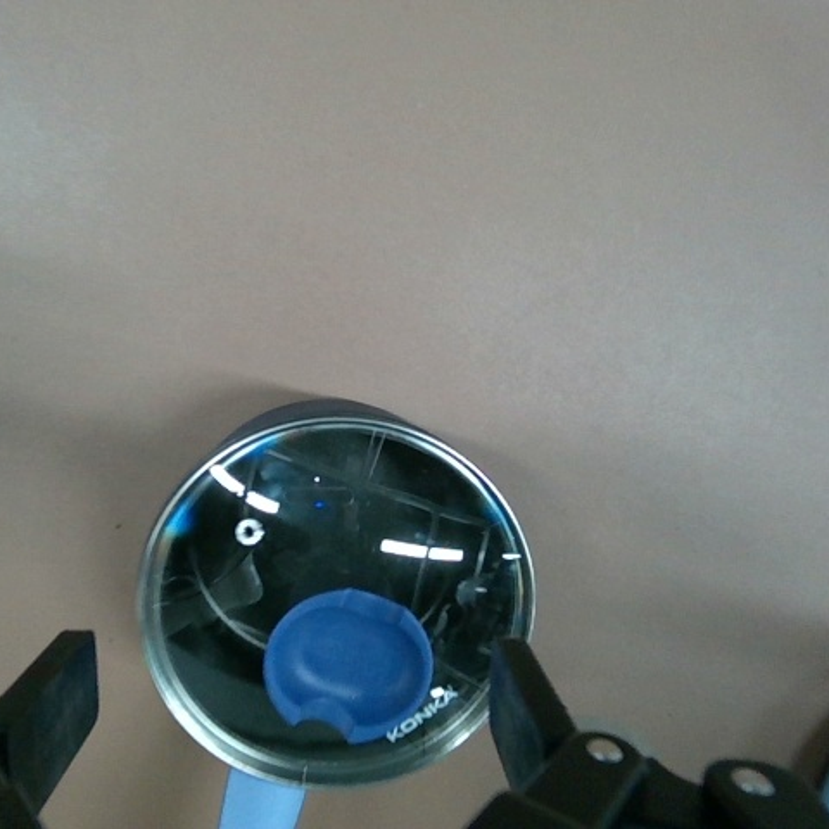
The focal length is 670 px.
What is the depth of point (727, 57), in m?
0.34
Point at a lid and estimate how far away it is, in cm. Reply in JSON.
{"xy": [337, 570], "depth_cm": 31.7}
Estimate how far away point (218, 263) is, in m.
0.35
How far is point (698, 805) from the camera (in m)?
0.10
